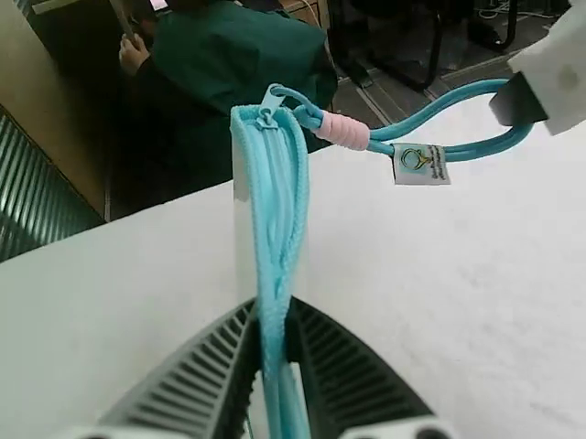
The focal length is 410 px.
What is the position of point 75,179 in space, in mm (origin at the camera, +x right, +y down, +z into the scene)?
(-620, -119, 1186)

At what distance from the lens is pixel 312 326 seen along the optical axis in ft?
0.373

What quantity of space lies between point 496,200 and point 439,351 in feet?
0.616

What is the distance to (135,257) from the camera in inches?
19.17

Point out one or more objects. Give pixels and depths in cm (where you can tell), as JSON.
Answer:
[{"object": "blue pouch", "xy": [276, 202], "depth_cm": 14.1}, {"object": "pink sleeve", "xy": [345, 134]}, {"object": "white counter", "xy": [476, 303], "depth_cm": 37.6}, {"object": "small tag", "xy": [420, 164], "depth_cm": 24.8}, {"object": "blue strap", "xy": [458, 123], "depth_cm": 53.3}]

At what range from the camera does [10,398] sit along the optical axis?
0.401m

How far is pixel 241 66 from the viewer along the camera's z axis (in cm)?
78.4

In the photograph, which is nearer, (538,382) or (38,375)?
(538,382)

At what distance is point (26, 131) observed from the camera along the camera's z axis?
3.363ft

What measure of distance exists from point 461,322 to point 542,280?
3.41 inches

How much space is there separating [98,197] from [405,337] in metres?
1.167

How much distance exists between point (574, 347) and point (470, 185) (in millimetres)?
197

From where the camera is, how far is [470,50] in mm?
1807

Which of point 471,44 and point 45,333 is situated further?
point 471,44

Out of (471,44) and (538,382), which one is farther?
(471,44)

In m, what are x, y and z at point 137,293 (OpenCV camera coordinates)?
(-0.169, 0.078, 0.453)

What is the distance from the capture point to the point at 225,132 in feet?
2.810

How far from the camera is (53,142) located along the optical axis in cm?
114.3
